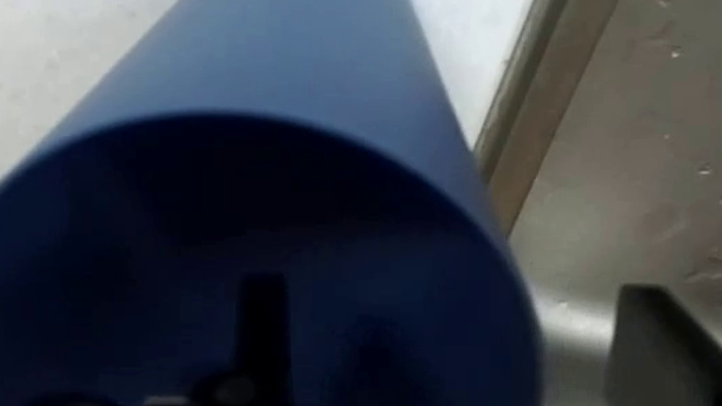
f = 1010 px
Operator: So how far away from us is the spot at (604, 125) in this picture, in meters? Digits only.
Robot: 0.510
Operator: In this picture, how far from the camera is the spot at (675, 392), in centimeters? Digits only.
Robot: 14.7
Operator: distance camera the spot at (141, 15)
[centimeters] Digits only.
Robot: 27.5
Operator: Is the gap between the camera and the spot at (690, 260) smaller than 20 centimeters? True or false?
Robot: False.
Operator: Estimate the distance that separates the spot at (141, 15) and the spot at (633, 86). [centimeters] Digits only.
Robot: 29.3
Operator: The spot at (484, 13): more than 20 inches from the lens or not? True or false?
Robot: False.
